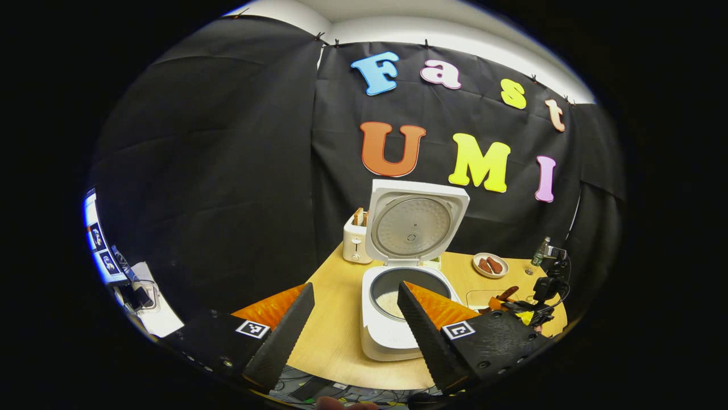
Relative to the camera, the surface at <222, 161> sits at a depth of 19 inches.
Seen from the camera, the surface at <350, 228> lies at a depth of 25 inches.
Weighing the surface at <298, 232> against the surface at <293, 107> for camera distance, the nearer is the surface at <293, 107>.
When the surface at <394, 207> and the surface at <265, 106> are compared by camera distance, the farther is the surface at <265, 106>.
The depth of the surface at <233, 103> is 17 inches.
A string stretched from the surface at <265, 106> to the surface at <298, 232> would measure 27 inches.
